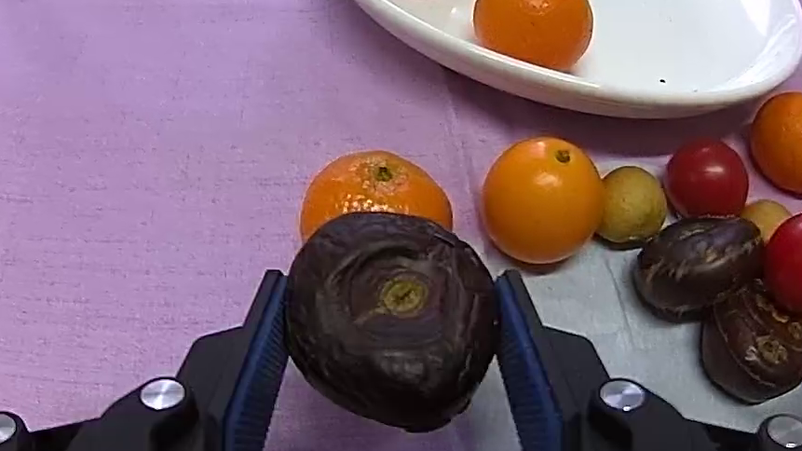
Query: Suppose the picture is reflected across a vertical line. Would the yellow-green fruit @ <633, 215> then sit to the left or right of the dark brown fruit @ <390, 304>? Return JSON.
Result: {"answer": "left"}
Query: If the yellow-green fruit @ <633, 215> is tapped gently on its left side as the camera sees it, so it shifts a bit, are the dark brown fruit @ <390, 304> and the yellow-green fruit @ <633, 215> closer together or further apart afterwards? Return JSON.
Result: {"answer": "further apart"}
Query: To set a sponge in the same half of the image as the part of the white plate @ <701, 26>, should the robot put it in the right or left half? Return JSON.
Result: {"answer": "right"}
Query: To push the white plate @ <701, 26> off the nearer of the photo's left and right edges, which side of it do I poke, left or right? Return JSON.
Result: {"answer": "left"}
